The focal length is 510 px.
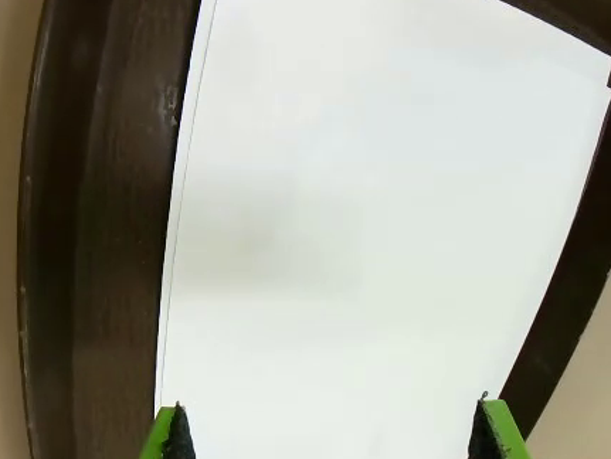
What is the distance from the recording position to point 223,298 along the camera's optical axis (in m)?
0.19

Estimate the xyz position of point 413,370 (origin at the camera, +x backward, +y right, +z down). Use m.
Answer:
(-0.256, 0.056, 0.073)

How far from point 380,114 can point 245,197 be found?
0.06m

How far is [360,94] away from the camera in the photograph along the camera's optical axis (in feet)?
0.60

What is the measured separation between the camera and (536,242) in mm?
258

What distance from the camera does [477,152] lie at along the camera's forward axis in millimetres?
216

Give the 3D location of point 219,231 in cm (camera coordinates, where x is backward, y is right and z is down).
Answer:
(-18.2, -3.1, 0.1)

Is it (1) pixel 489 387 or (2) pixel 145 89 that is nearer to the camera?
(2) pixel 145 89

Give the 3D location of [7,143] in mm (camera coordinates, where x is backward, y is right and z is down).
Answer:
(-145, -96, -29)

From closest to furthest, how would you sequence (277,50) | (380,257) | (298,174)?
(277,50) < (298,174) < (380,257)

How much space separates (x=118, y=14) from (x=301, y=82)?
6.6cm

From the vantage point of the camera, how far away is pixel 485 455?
4.57 inches

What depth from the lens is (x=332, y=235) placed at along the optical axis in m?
0.20

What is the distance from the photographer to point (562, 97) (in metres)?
0.23

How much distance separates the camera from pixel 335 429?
250mm

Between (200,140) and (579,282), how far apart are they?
0.746 ft

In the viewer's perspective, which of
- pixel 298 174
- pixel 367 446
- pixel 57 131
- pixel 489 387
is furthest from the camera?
pixel 489 387

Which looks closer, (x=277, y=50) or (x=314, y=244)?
(x=277, y=50)

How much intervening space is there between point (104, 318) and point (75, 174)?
0.05 meters

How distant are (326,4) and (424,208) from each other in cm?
9.7

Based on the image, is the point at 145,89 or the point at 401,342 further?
the point at 401,342

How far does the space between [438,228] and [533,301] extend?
0.326ft

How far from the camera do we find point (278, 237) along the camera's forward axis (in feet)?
0.63
